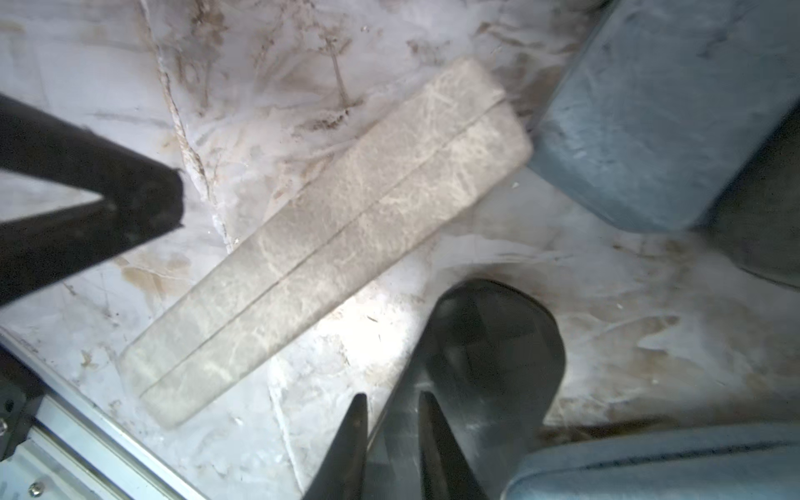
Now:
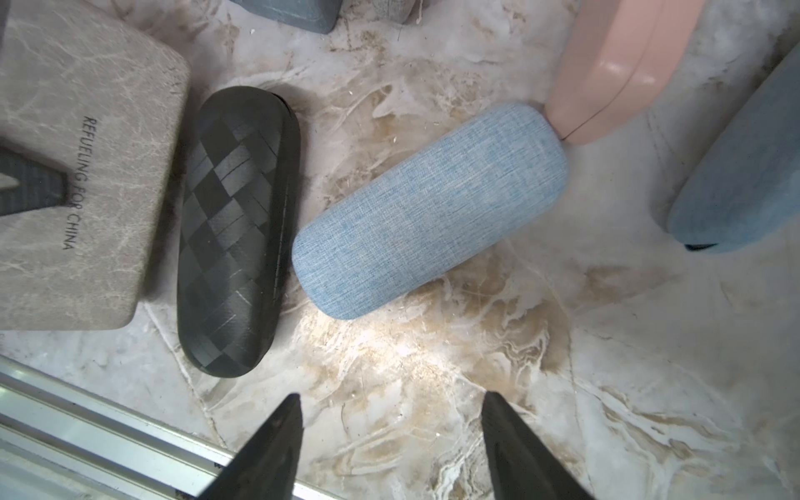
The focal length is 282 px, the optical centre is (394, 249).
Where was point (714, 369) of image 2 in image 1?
out of view
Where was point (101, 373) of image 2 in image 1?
[218, 480]
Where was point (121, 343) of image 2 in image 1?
[246, 461]
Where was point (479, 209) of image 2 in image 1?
out of view
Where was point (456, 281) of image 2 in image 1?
out of view
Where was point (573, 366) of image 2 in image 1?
out of view
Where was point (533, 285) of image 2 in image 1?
out of view
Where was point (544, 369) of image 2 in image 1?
out of view
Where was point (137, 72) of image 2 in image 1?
hidden
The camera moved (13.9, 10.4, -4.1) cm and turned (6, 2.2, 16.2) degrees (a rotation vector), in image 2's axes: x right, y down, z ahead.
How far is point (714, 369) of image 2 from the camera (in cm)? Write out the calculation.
In image 1: out of view, so can't triangulate
Depth by eye ~ 17.5 cm
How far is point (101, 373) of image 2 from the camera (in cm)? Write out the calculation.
In image 1: (218, 480)
Lens distortion: small, but non-square pixels can throw off triangulation
Depth by eye ~ 20.6 cm
